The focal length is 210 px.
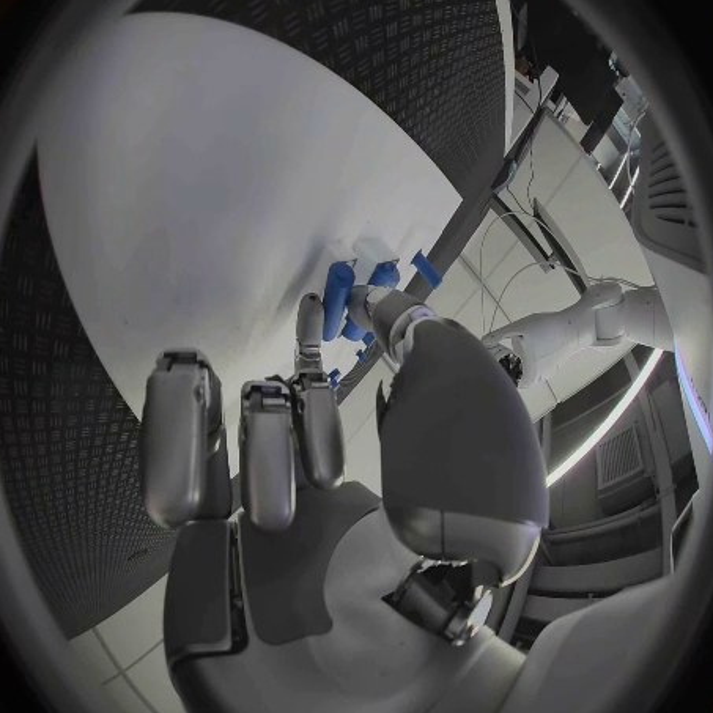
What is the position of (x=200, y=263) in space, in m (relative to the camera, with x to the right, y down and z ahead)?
(-0.055, -0.027, 0.060)

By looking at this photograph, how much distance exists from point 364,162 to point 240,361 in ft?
0.38

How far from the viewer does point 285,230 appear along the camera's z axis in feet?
0.28

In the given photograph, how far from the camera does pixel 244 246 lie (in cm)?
7.2

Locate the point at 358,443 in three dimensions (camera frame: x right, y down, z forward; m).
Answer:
(0.014, 0.502, 1.488)

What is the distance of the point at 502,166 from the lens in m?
0.40

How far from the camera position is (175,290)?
5.7 cm

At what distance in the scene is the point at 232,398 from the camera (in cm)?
13.8

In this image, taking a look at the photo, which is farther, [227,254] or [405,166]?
[405,166]

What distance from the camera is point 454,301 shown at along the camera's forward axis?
4.850ft

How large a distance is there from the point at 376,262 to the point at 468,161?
0.632 feet

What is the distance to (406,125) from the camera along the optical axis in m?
0.09

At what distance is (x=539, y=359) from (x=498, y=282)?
3.912 ft

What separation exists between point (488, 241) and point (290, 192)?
1.50 meters

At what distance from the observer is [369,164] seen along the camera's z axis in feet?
0.31

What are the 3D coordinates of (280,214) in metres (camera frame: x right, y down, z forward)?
(-0.031, -0.047, 0.076)

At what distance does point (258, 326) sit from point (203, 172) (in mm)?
77

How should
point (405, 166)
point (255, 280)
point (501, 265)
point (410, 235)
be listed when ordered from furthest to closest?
point (501, 265) > point (410, 235) > point (405, 166) > point (255, 280)

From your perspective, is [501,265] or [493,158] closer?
[493,158]

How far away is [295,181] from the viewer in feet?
0.23

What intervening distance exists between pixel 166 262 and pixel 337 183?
78mm

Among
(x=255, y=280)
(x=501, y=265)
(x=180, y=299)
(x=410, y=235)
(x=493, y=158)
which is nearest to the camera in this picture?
(x=180, y=299)

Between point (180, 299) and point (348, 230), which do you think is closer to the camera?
point (180, 299)
